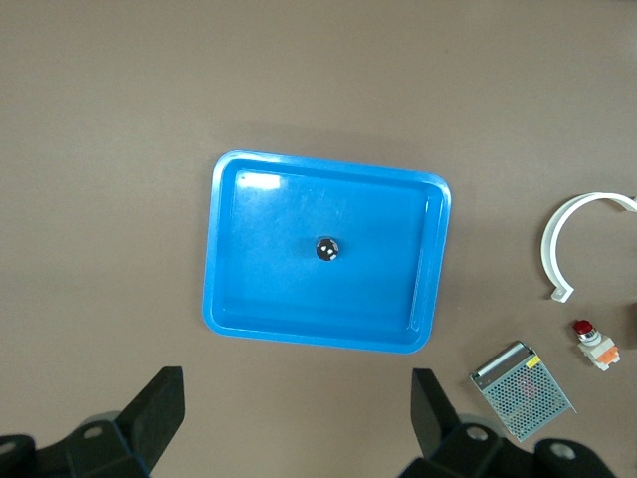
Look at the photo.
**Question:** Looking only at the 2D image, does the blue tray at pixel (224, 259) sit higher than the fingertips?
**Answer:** yes

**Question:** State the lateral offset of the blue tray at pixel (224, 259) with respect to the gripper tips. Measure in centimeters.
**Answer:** left by 13.2 cm

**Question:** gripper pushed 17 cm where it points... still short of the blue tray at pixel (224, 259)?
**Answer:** yes

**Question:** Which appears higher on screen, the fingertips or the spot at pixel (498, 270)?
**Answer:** the spot at pixel (498, 270)

